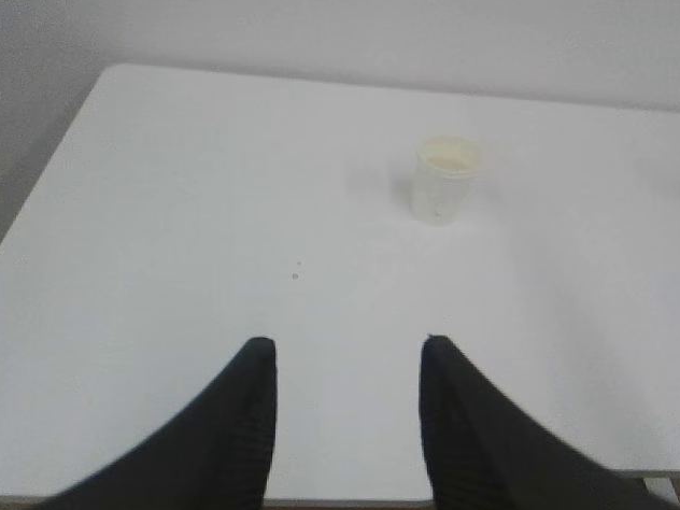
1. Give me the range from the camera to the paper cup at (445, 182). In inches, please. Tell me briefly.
Looking through the camera, the paper cup at (445, 182) is about 18.3 inches away.
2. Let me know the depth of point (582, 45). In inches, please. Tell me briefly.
The distance from the camera to point (582, 45) is 26.5 inches.
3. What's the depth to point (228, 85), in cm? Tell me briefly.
The depth of point (228, 85) is 64.0 centimetres.
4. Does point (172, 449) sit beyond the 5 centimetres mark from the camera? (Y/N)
Y
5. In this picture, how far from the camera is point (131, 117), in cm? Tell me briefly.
From the viewpoint of this photo, point (131, 117) is 57.0 centimetres away.
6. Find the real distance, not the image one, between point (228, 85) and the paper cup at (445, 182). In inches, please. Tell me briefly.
The Euclidean distance from point (228, 85) to the paper cup at (445, 182) measures 12.7 inches.
